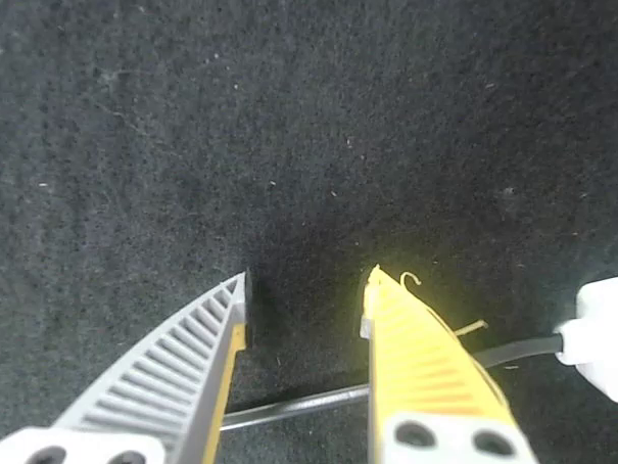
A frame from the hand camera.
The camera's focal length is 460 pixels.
Tell me how far into the scene the surface at column 216, row 321 sits, measured from the camera.
1. 29.4 centimetres 2. 10.2 centimetres 3. 14.5 centimetres 4. 20.6 centimetres
2. 10.2 centimetres
Is it the case that the surface at column 410, row 391 lies farther from the camera than the surface at column 198, row 136?
1. Yes 2. No
2. No
Is the camera more than 23 centimetres away from the surface at column 108, row 46?
1. No 2. Yes
1. No
